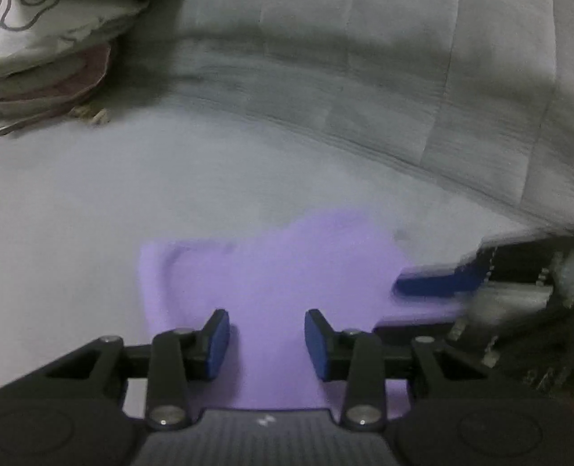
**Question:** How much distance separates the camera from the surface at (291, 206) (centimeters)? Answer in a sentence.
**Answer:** The surface at (291, 206) sits 25.5 cm from the camera.

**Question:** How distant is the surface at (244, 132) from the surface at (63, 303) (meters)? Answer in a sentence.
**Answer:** The surface at (63, 303) and the surface at (244, 132) are 0.285 m apart.

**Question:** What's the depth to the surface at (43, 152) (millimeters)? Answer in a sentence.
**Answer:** The surface at (43, 152) lies at roughly 309 mm from the camera.

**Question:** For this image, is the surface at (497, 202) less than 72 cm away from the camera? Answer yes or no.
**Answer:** yes

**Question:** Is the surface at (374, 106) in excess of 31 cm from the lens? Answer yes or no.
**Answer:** yes

